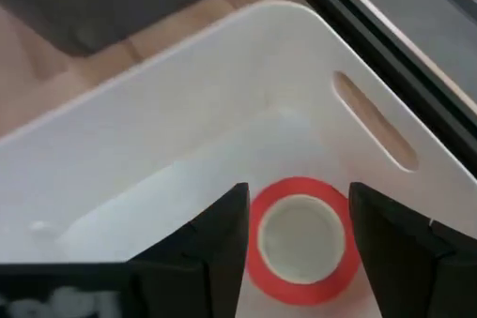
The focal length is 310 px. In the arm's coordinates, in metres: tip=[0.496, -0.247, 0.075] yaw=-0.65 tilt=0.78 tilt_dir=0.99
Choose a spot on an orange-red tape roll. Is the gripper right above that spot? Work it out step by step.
Orange-red tape roll: pixel (313, 294)
Spot straight below the gripper: (303, 233)
Error right in the picture: about 0.003 m
Error up in the picture: about -0.030 m
Picture right, in the arm's axes = (cos(yaw), sin(yaw)) = (cos(-0.65), sin(-0.65)) = (0.796, -0.605)
Picture up, in the arm's axes = (-sin(yaw), cos(yaw)) = (0.605, 0.796)
Move = error right * picture right + error up * picture up = 0.003 * (0.796, -0.605) + (-0.030) * (0.605, 0.796) = (-0.016, -0.026) m
Goal = tip + move = (0.496, -0.247) + (-0.016, -0.026) = (0.480, -0.273) m
Length of the move = sqrt((-0.016)^2 + (-0.026)^2) = 0.031 m
Lined up (within 0.02 m)? 0.031 >= 0.02, so no
